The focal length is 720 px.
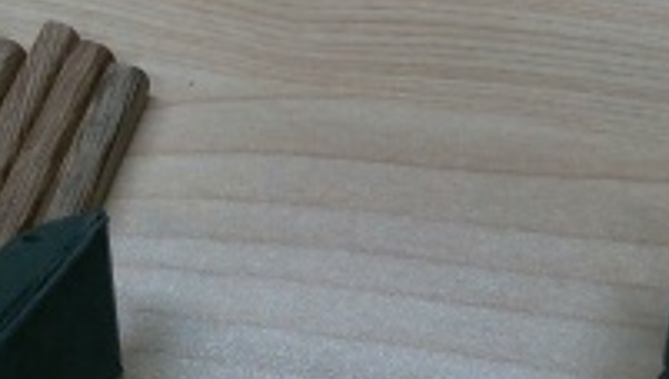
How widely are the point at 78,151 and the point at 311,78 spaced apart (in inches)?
1.63

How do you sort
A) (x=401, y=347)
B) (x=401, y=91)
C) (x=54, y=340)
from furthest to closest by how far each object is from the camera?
(x=401, y=91)
(x=401, y=347)
(x=54, y=340)

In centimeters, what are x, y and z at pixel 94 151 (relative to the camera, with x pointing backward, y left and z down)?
(-11.2, 3.7, -0.6)

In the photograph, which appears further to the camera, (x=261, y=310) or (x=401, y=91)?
(x=401, y=91)

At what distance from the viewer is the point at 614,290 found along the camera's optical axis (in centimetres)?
10.8

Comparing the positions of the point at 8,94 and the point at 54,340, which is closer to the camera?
the point at 54,340

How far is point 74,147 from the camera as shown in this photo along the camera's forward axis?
0.11 metres

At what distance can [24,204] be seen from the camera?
10.7cm

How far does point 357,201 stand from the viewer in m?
0.12

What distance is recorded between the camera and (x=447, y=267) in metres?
0.11

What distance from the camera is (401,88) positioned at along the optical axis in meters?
0.13

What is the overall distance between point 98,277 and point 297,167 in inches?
1.71

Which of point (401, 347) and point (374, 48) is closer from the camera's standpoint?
point (401, 347)

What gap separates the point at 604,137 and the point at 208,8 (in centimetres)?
7.5

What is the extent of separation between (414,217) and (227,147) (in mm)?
33

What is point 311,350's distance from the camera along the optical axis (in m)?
0.10

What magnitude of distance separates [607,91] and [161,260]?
0.265ft

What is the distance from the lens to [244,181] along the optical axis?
4.60 inches

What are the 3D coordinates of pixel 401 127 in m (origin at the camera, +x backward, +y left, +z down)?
(-0.122, -0.011, -0.010)

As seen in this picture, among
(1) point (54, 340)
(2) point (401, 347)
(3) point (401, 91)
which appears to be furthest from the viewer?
(3) point (401, 91)

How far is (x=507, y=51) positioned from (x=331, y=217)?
4.7cm

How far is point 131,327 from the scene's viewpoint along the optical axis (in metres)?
0.10

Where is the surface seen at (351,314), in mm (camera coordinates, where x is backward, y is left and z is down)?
(-105, -2, 18)
